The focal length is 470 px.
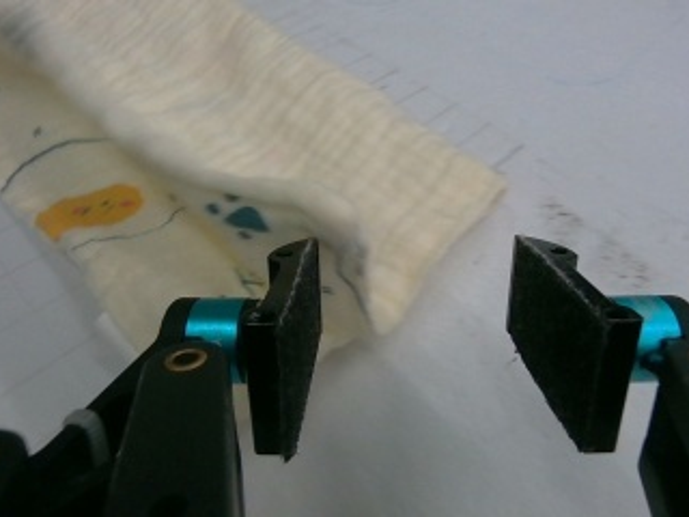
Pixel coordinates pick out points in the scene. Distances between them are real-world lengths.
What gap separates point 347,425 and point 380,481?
0.66 inches

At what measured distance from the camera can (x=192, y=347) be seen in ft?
0.229

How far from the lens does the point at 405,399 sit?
134mm

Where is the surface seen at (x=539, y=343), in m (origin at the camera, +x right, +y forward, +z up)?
(0.038, 0.089, -0.016)

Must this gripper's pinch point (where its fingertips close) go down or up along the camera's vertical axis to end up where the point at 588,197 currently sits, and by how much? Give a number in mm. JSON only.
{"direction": "up", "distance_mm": 34}

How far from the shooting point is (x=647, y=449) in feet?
0.226

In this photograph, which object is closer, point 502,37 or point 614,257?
point 614,257

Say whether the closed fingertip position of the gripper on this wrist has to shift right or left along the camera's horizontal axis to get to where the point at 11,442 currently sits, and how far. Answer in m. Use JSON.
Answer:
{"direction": "left", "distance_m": 0.051}

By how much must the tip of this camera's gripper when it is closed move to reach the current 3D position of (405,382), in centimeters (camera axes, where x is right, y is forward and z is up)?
(0.4, 2.6, -2.8)

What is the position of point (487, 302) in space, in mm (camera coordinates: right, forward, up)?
(49, 156, -15)

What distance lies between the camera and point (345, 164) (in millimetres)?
191

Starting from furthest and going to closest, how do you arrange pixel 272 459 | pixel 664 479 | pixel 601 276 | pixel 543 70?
1. pixel 543 70
2. pixel 601 276
3. pixel 272 459
4. pixel 664 479

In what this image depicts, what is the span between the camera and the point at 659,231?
18.1cm

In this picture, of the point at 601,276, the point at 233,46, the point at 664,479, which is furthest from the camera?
the point at 233,46

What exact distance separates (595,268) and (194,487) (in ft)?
0.534

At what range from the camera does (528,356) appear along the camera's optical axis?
0.309ft

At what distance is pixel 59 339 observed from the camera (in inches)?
5.52

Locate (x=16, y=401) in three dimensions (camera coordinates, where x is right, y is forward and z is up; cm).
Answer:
(-8.8, 12.8, -3.8)

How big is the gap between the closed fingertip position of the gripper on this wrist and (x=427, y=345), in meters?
0.040

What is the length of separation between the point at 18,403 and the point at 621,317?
0.477 feet

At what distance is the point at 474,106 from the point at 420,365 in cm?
14.1

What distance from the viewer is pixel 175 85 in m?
0.212

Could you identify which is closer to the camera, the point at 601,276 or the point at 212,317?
the point at 212,317

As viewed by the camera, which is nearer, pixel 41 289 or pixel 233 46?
pixel 41 289

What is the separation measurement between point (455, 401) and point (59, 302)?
12.4 cm

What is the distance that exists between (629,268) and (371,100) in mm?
128

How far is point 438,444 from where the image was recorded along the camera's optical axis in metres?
0.127
